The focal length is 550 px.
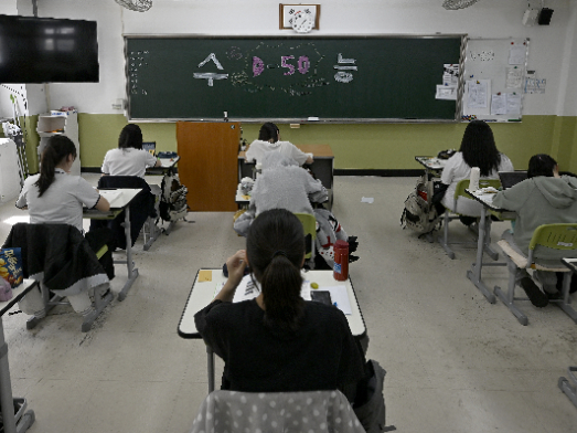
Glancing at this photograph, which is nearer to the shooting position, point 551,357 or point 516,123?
point 551,357

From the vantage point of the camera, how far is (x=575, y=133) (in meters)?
7.95

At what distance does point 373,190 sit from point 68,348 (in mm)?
4941

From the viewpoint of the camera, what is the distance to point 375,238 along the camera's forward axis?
5.50 m

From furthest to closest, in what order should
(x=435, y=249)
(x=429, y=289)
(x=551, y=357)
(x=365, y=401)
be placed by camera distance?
(x=435, y=249), (x=429, y=289), (x=551, y=357), (x=365, y=401)

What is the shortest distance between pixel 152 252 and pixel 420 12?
5.07 meters

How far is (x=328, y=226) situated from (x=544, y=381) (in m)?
1.62

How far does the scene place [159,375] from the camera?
306 centimetres

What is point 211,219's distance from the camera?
605 centimetres

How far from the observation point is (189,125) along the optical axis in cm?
585

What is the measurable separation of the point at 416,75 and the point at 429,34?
565 millimetres

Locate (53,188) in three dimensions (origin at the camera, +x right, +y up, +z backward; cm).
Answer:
(-143, 17, -334)

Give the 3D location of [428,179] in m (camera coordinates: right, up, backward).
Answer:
(1.46, 0.38, -5.78)

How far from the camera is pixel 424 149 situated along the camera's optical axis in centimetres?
817

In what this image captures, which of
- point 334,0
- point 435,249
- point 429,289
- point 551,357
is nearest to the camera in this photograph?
point 551,357

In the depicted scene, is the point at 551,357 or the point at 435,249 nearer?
the point at 551,357

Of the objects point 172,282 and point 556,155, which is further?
point 556,155

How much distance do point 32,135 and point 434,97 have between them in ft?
18.5

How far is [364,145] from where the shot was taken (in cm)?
816

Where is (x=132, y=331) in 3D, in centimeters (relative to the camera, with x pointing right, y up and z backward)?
(-101, -75, -356)

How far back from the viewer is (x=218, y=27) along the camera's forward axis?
7578mm

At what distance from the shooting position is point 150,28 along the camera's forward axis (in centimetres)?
759

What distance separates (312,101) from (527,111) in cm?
313
